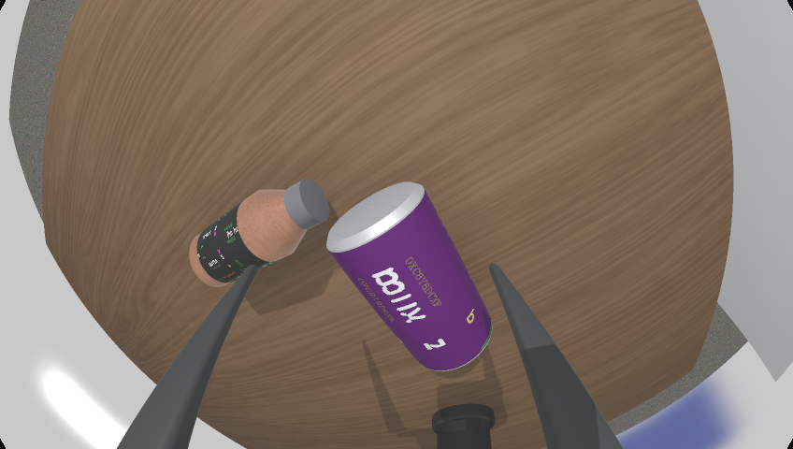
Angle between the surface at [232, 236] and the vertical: 66 deg
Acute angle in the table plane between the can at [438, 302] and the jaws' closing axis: 61 deg
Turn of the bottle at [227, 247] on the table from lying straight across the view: 28 deg
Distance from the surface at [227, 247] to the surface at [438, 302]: 14.1 cm
